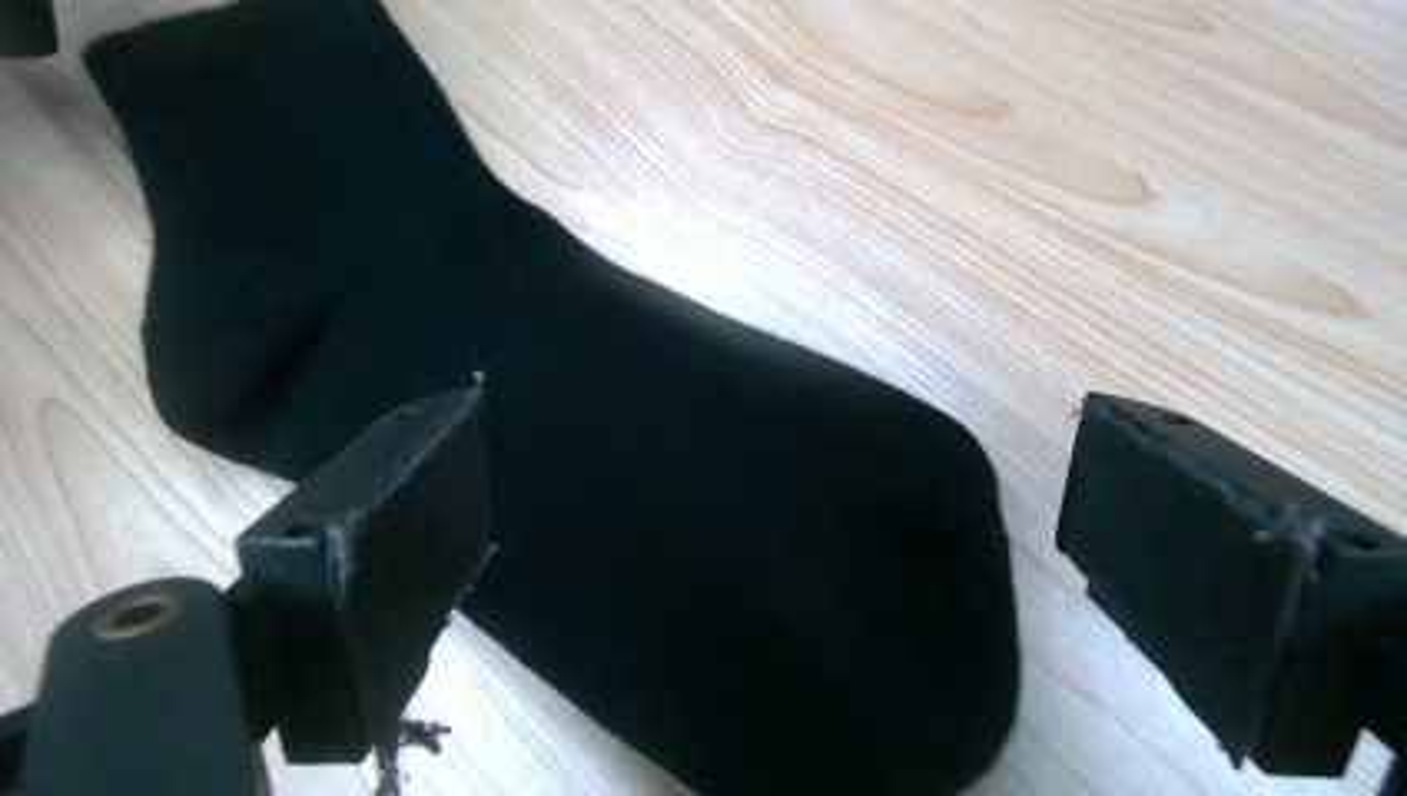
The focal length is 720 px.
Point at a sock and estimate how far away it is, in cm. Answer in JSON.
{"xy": [744, 582], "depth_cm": 13.8}
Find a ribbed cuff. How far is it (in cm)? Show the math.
Position in the image: (290, 124)
Edge pixels: (140, 173), (425, 73)
Apparent span = sqrt((425 - 140)^2 + (173 - 73)^2) = 302 px
Real span ≈ 7.9 cm
Depth = focal length * real span / apparent span = 720 * 7.9 / 302 = 18.8 cm
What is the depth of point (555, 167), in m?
0.194
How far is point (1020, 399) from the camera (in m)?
0.156
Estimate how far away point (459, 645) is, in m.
0.142
